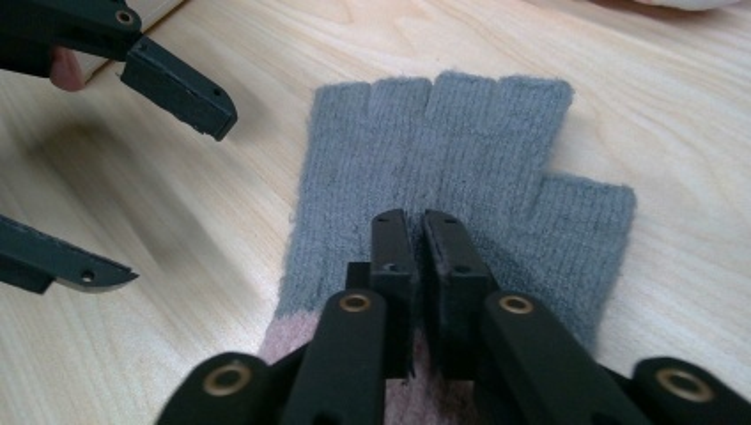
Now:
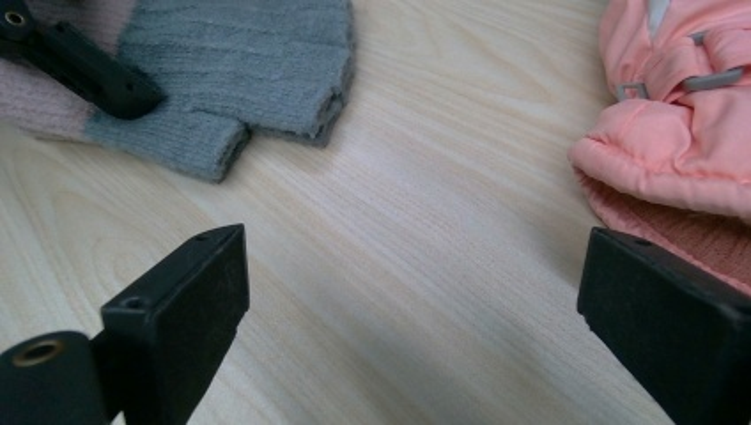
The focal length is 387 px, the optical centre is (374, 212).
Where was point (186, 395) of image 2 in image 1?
on the gripper
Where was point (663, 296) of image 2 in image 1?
on the gripper
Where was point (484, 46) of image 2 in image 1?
out of view
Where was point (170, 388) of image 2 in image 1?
on the gripper
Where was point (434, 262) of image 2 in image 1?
out of view
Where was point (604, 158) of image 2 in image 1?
out of view
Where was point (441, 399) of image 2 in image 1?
out of view
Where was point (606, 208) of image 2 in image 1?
out of view
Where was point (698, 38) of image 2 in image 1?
out of view
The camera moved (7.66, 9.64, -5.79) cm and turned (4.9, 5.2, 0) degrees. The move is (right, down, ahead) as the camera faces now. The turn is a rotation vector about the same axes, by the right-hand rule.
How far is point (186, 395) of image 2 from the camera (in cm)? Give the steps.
In image 1: it moves with the camera, so can't triangulate
Estimated depth ≈ 6.7 cm
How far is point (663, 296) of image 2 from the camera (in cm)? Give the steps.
In image 1: it moves with the camera, so can't triangulate
Estimated depth ≈ 6.7 cm
